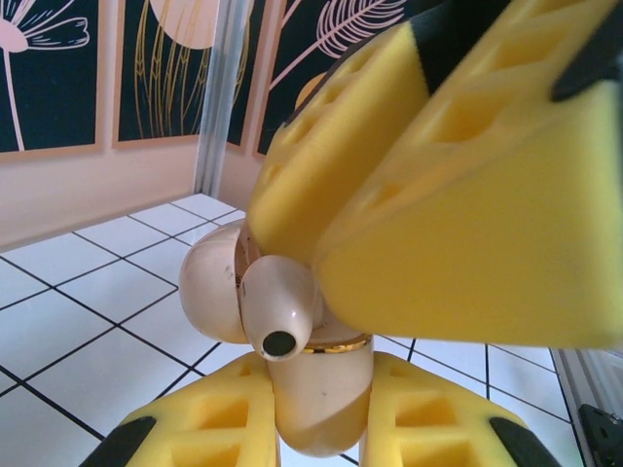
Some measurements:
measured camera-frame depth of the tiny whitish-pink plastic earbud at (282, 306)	2.5 inches.
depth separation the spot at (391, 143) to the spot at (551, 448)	12.7 inches.
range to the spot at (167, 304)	18.5 inches.
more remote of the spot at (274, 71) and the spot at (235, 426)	The spot at (274, 71).
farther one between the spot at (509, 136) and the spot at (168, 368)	The spot at (168, 368).
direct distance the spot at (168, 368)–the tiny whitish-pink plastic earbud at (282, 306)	14.4 inches.
